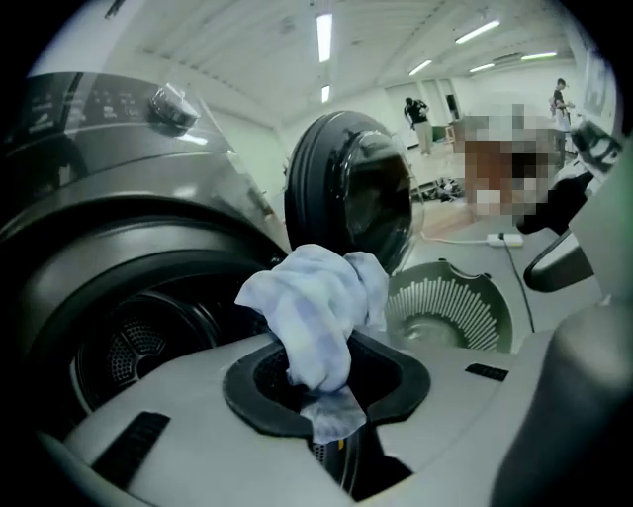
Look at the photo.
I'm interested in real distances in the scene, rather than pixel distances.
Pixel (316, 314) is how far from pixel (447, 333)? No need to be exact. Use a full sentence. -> The segment joining pixel (447, 333) and pixel (316, 314) has a length of 24 inches.
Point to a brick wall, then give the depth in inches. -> I don't see a brick wall.
